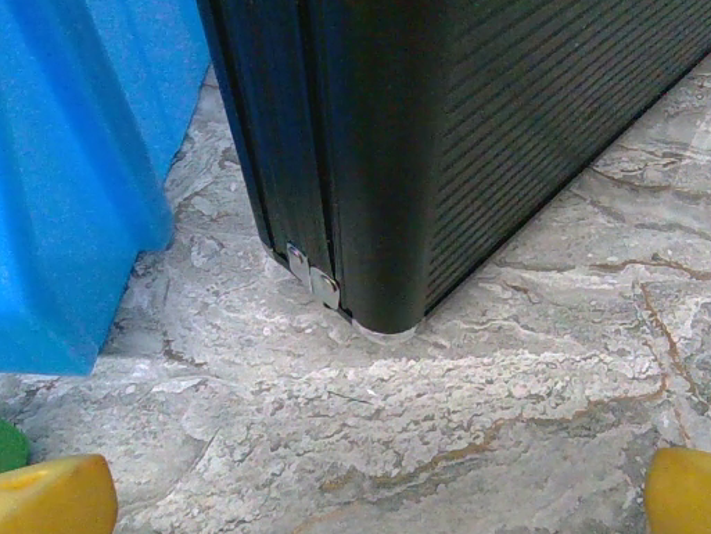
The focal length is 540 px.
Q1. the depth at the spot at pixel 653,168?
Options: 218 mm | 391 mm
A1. 218 mm

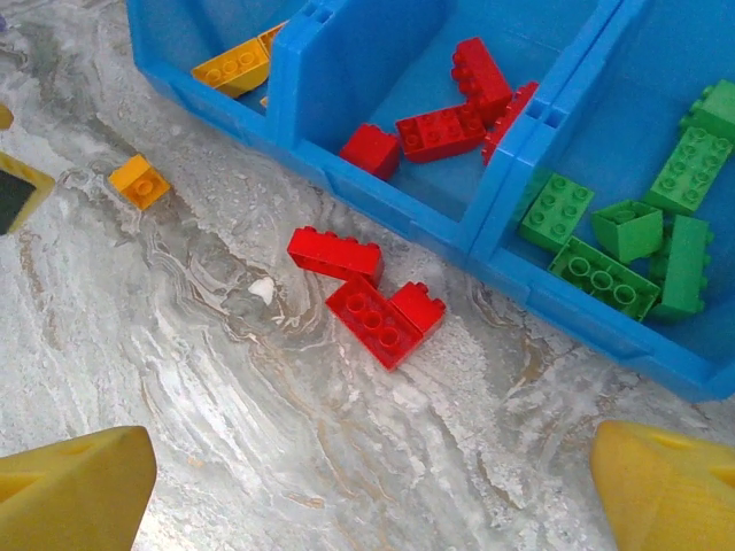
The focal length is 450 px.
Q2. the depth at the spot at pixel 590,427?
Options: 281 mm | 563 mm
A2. 281 mm

